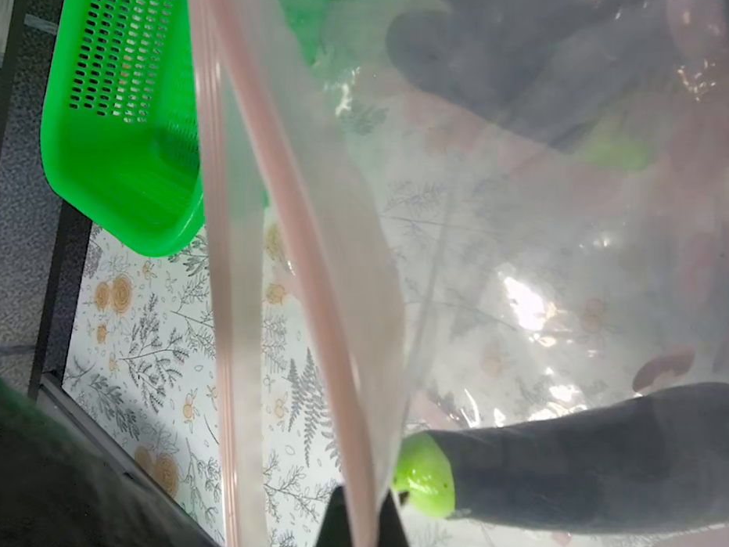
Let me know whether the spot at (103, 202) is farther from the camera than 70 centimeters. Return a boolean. False
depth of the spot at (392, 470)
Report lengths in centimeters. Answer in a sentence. In this image, the depth of the spot at (392, 470) is roughly 8.7 centimeters.
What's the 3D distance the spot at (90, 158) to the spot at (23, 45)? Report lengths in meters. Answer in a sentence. Measured in 3D, the distance from the spot at (90, 158) to the spot at (23, 45) is 0.204 meters.
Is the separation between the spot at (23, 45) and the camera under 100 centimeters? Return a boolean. True
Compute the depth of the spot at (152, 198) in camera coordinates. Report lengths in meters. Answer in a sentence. The spot at (152, 198) appears at a camera distance of 0.430 meters.
